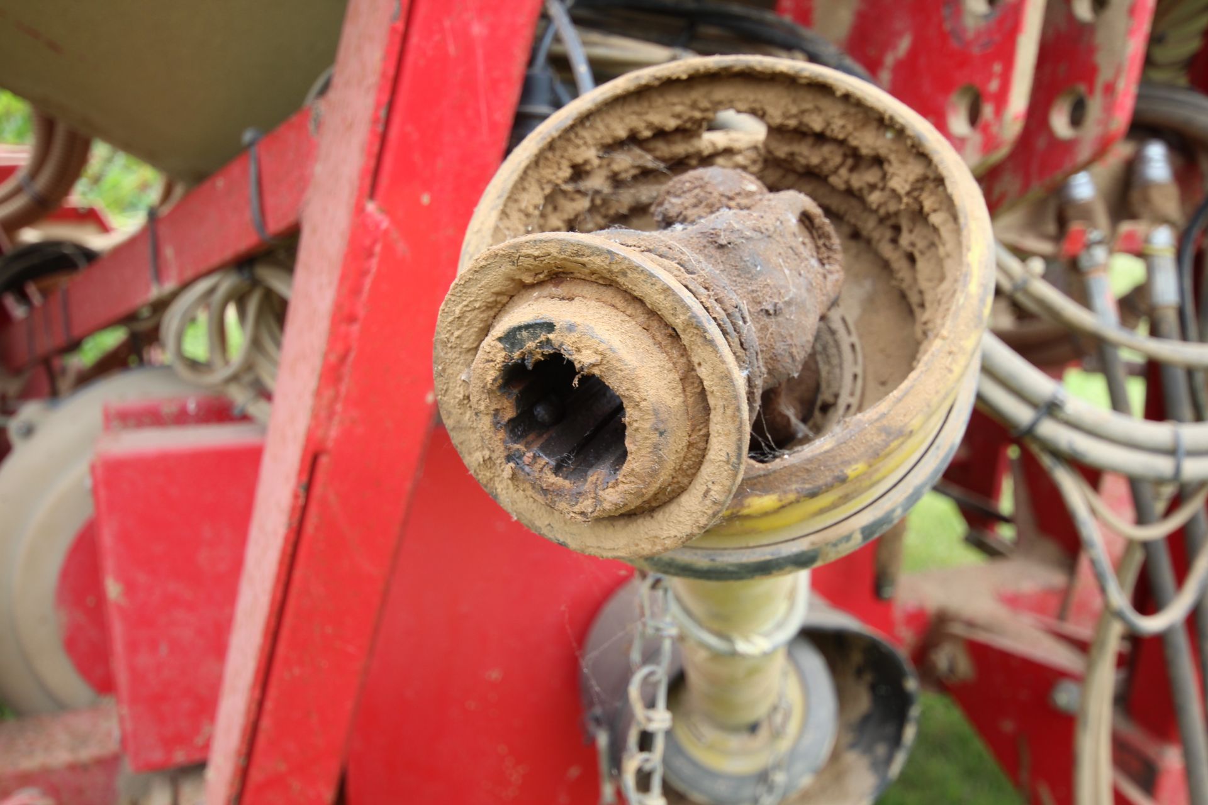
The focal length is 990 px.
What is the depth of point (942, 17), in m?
0.55
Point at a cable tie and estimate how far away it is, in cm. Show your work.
Location: (255, 183)
Edge pixels: (249, 128), (261, 240)
Apparent size = sqrt((261 - 249)**2 + (240 - 128)**2) = 113 px
Actual size ~ 6.8 cm
Depth = focal length * actual size / apparent size = 990 * 6.8 / 113 = 59.6 cm
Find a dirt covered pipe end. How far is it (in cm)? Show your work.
Location: (634, 360)
Edge pixels: (482, 483), (815, 208)
Apparent size = sqrt((815 - 482)**2 + (483 - 208)**2) = 432 px
Actual size ~ 14.0 cm
Depth = focal length * actual size / apparent size = 990 * 14.0 / 432 = 32.1 cm
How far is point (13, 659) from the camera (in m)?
0.82
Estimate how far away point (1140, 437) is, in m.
0.60
